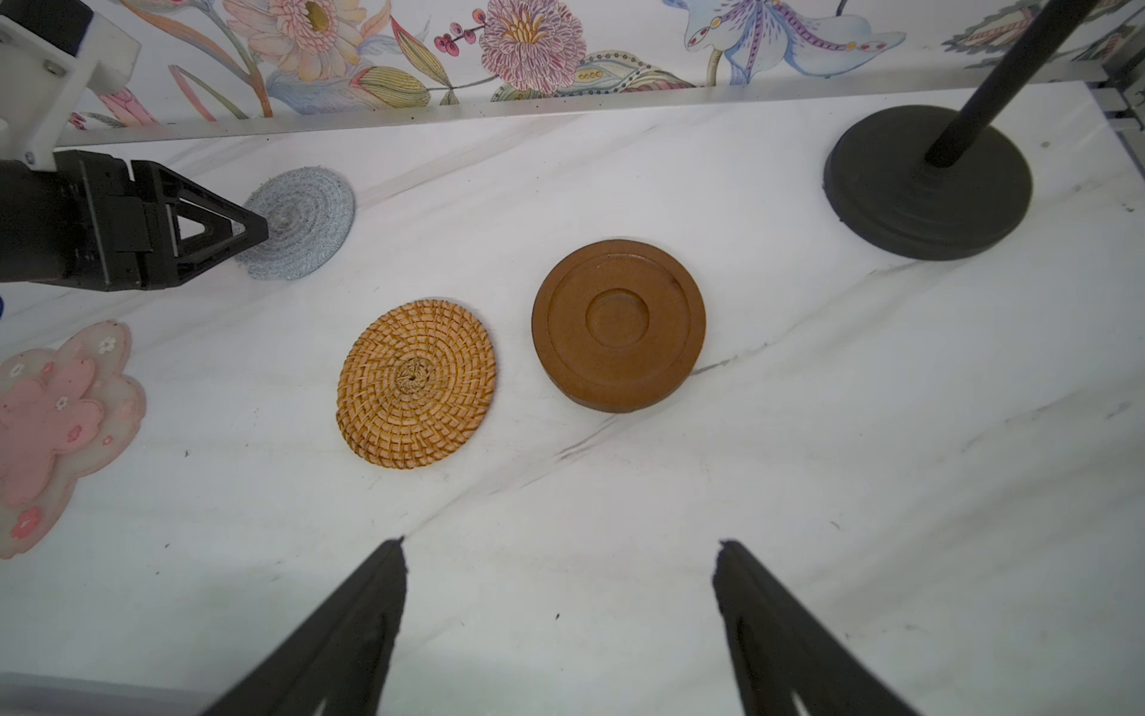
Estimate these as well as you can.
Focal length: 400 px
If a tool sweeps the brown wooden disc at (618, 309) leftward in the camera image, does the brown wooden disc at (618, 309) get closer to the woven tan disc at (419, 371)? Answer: Yes.
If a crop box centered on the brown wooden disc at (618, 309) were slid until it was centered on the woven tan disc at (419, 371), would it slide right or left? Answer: Left.
